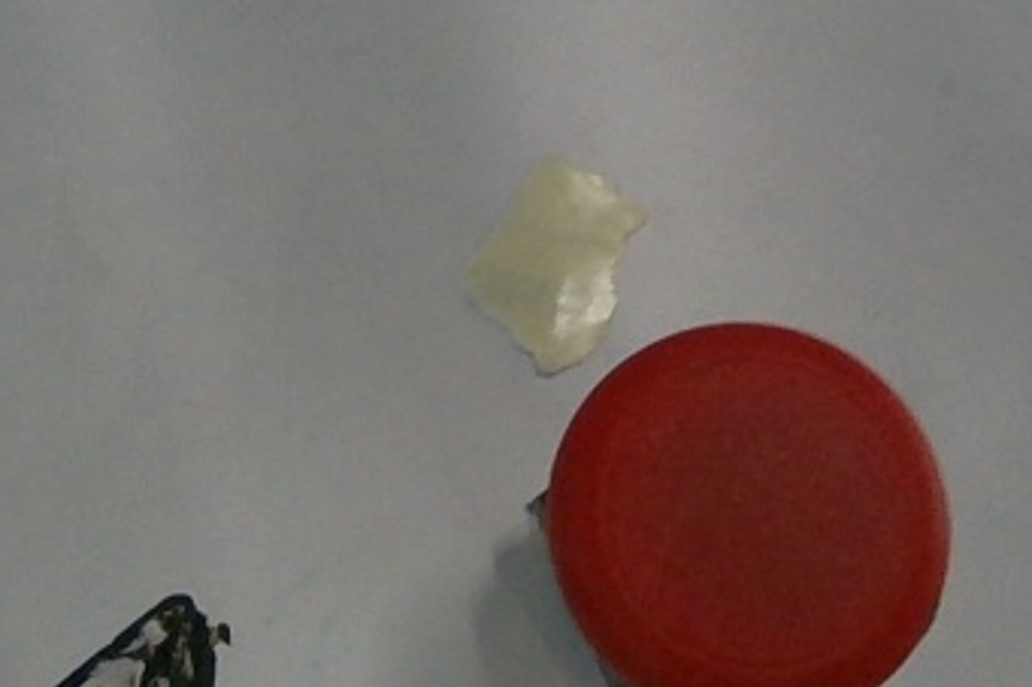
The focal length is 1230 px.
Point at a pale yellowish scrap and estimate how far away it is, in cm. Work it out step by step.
Position in the image: (555, 264)
Opposite edges: (499, 224), (616, 305)
Span in the image = √((616 − 499)² + (305 − 224)²) = 142 px
Physical span ≈ 2.2 cm
Distance from the camera = focal length × physical span ÷ span in the image = 1230 × 2.2 ÷ 142 = 19.1 cm
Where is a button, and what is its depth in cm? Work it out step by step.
Position in the image: (749, 525)
Opposite edges: (560, 591), (938, 461)
Span in the image = √((938 − 560)² + (591 − 461)²) = 400 px
Physical span ≈ 3.6 cm
Distance from the camera = focal length × physical span ÷ span in the image = 1230 × 3.6 ÷ 400 = 11.1 cm
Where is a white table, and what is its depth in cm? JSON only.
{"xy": [77, 59], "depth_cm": 19.4}
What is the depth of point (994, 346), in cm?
19.7
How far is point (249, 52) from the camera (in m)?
0.20
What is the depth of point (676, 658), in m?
0.10
